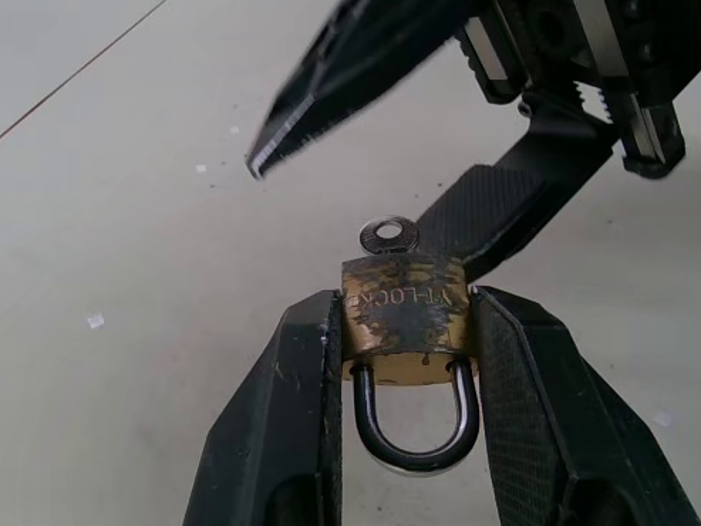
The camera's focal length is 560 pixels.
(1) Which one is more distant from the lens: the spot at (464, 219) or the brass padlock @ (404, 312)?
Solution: spot at (464, 219)
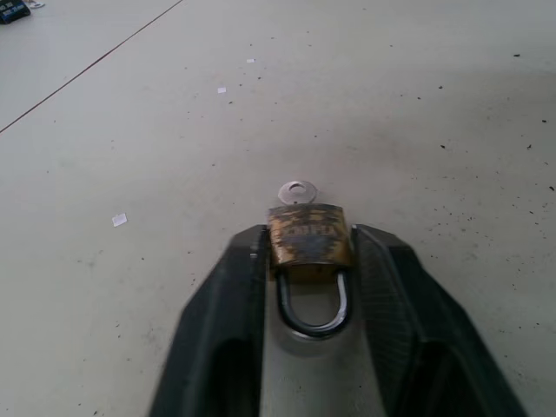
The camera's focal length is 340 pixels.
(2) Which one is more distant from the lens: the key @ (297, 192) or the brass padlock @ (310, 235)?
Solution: key
